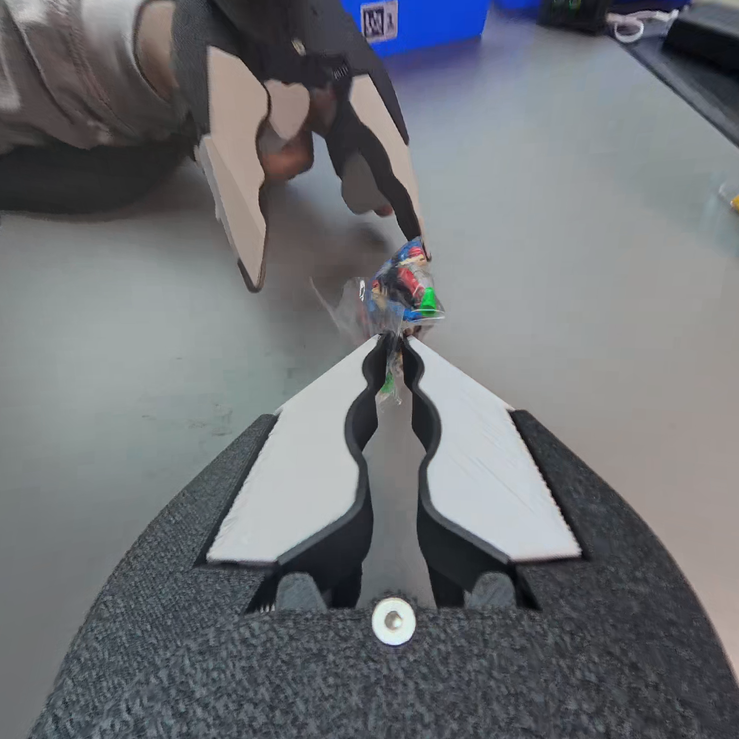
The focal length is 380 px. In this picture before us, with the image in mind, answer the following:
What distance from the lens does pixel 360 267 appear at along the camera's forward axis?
0.25 metres

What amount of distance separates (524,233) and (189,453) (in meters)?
0.25

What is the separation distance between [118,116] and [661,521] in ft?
1.33

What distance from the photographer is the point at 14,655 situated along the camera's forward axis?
0.15m

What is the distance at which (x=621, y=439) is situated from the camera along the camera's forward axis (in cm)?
17.9

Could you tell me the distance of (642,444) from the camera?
0.580 ft

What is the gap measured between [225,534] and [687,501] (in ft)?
0.65

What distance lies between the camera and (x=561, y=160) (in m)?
0.30

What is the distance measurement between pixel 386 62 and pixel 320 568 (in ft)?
1.62

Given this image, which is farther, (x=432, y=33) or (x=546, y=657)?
(x=432, y=33)

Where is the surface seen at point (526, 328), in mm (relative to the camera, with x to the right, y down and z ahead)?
(93, -24, 217)

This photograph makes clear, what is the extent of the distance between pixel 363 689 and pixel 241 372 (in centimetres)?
18.5

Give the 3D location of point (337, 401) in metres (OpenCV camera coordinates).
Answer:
(-0.008, 0.008, 0.100)

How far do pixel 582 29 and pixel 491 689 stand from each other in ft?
2.03

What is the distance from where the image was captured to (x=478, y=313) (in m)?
0.23

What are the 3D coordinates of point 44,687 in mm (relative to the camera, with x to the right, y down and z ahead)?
(-117, 115, 144)

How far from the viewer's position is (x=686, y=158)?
0.30 m

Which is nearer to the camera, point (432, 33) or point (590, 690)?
point (590, 690)

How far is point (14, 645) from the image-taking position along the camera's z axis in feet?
0.50

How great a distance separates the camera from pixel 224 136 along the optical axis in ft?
0.56
